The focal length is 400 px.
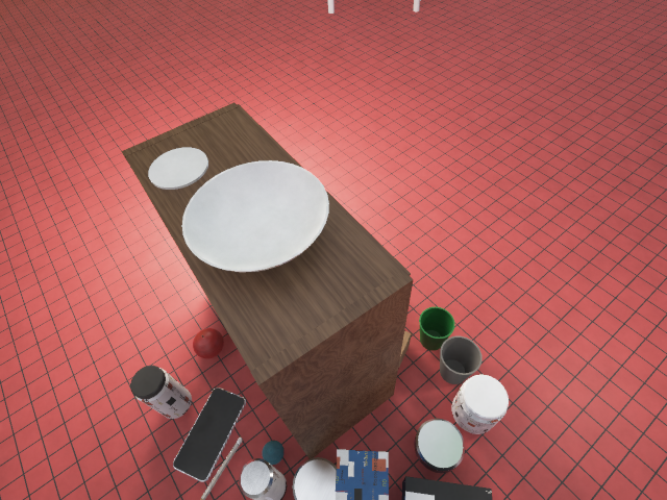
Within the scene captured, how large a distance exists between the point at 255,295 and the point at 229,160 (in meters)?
0.24

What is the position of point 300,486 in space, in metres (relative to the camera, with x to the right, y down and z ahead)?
(-0.056, 0.402, 0.673)

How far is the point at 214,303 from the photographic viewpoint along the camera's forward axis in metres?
0.44

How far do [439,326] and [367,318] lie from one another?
0.45 meters

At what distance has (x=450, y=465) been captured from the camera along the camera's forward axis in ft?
2.22

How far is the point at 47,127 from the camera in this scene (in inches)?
56.12

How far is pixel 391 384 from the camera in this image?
2.354 feet

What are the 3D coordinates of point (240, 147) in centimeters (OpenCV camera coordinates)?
(-14.2, -15.6, 60.6)

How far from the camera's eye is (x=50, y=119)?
145.6 centimetres

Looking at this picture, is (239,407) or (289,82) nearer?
(239,407)

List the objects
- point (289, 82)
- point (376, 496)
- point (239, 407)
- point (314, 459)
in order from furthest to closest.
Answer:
1. point (289, 82)
2. point (239, 407)
3. point (314, 459)
4. point (376, 496)

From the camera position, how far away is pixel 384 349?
1.806 ft

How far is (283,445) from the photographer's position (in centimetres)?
74.6

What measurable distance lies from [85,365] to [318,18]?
5.445 ft

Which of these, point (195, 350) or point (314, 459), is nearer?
point (314, 459)

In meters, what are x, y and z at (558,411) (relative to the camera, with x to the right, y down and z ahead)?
(0.422, 0.305, 0.747)

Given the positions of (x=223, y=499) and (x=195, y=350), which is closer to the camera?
(x=223, y=499)

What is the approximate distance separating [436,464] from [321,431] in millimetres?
211

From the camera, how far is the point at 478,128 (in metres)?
1.25

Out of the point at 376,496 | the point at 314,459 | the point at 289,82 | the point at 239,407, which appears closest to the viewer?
the point at 376,496

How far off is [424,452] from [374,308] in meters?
0.40

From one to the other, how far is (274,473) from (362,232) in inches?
16.06

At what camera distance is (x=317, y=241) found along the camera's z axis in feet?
1.60
